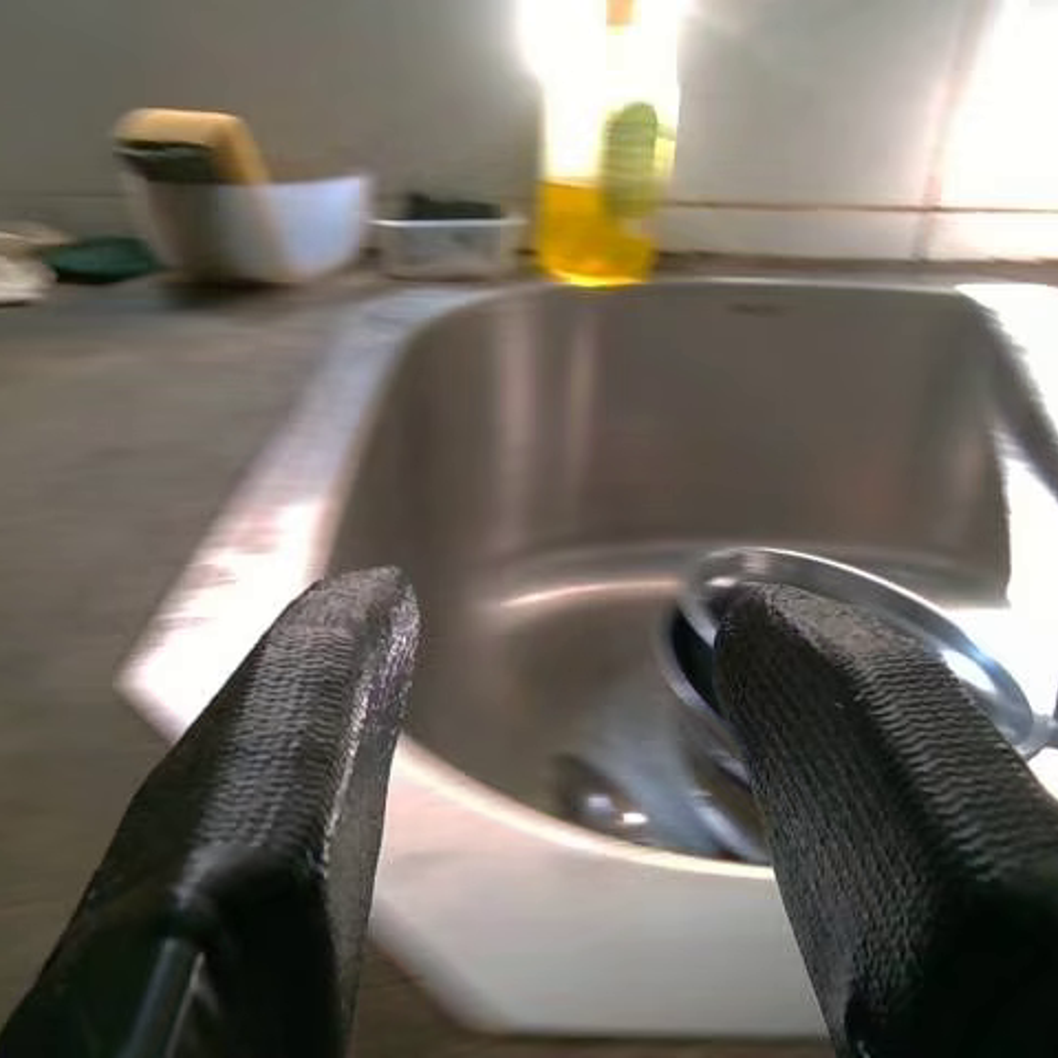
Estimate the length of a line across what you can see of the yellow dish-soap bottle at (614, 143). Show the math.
True size: about 7.4 cm
Edges: (543, 143), (673, 143)
Apparent size = 673 - 543 = 130 px
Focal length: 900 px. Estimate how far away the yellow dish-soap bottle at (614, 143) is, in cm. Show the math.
Distance = focal length * true size / apparent size = 900 * 7.4 / 130 = 51.2 cm
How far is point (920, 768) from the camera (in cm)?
6.4
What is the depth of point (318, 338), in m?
0.42
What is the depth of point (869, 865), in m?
0.07
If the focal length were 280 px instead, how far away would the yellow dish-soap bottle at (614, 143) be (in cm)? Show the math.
Distance = focal length * true size / apparent size = 280 * 7.4 / 130 = 15.9 cm
